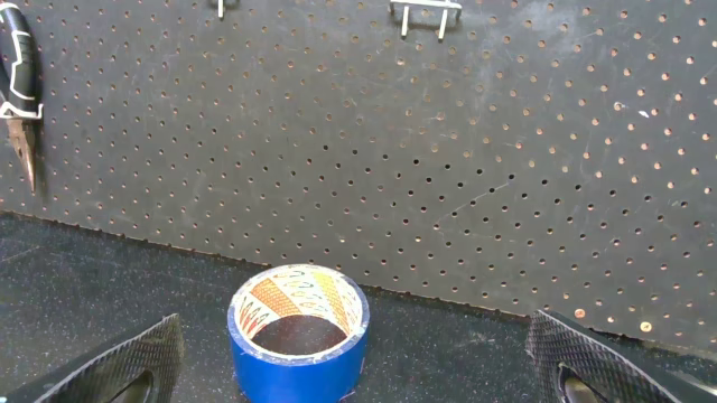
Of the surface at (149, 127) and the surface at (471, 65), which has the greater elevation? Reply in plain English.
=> The surface at (471, 65) is higher.
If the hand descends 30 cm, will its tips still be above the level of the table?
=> No.
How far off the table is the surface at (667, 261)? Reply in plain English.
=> It's 6.8 cm up.
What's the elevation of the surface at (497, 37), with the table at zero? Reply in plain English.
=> It's 21.3 cm up.
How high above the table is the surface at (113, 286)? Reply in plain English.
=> Its height is 0.0 cm.
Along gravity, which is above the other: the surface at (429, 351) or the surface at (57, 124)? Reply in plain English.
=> The surface at (57, 124) is higher.
